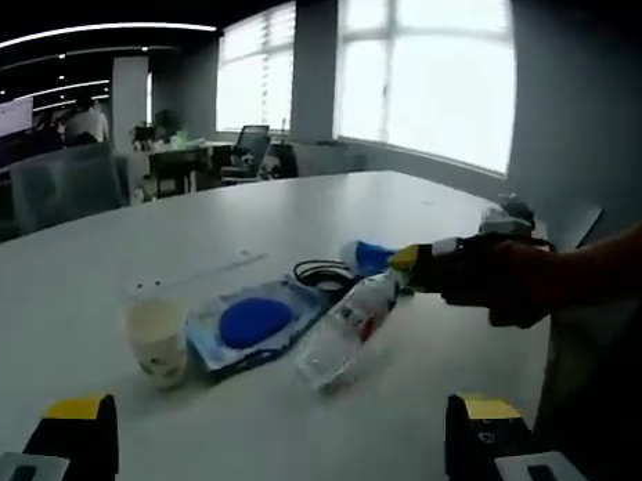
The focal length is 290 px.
The estimated depth of the pale flat strip at pixel (197, 272) from the camera is 0.51 m.
The estimated depth of the paper cup at pixel (155, 336) from the camera is 0.25 m.
Out of the point at (442, 145) and the point at (103, 80), the one further from the camera is the point at (103, 80).
distance from the pale flat strip at pixel (197, 272) to the wide white bench at pixel (47, 311) is roughly 0.31 m
The wide white bench at pixel (47, 311) lies at roughly 0.34 m from the camera.
Measured in 3D, the distance from the paper cup at pixel (155, 336) to the point at (313, 105) is 3.25 m.
